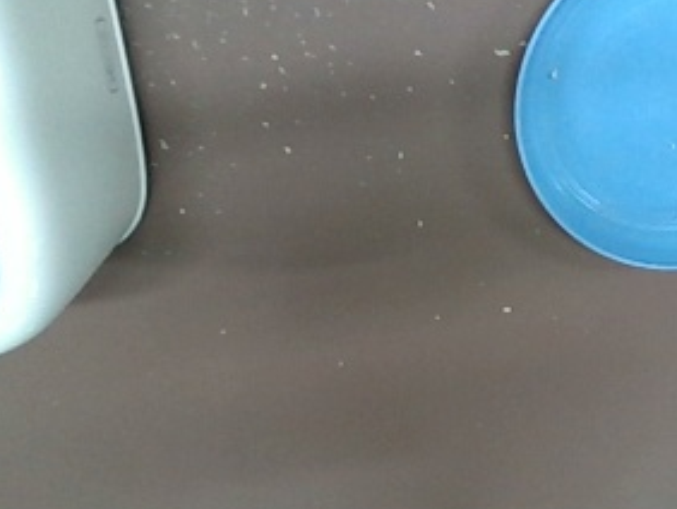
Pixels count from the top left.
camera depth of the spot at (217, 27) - 51.9 cm
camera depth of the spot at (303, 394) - 60.5 cm
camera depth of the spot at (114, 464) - 63.0 cm
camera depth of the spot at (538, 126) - 51.9 cm
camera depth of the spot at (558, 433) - 60.8 cm
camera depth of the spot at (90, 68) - 46.2 cm
